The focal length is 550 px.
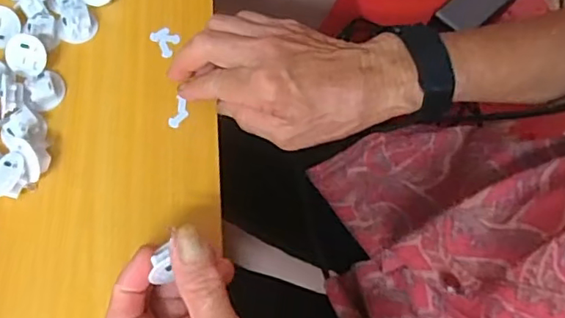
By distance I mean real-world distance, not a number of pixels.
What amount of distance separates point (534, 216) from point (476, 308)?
67 mm

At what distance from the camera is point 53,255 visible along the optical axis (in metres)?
0.36

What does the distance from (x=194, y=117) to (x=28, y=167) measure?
12.3cm

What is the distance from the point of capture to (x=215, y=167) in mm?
395

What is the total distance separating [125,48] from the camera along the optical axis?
0.42 metres

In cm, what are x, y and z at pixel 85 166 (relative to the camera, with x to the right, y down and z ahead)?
(-14.1, 0.6, 37.8)

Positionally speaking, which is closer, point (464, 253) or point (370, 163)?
point (464, 253)

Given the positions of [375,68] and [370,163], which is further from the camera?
[370,163]

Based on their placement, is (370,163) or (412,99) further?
(370,163)

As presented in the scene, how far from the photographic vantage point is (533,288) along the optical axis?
0.33 metres

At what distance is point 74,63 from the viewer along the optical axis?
1.330 feet

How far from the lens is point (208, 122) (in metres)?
0.40

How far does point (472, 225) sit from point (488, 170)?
66 mm

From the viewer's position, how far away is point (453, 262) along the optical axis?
382mm

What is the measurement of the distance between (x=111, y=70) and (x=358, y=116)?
191 millimetres

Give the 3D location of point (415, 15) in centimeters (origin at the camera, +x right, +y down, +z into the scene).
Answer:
(17.6, -19.8, 77.4)

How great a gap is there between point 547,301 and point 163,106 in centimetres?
25.9

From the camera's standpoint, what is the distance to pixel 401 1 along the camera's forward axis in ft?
2.54

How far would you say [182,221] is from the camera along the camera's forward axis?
38.1 cm

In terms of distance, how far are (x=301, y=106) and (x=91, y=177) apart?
0.509 ft

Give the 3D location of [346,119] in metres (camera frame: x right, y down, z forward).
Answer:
(0.038, -0.026, 0.357)
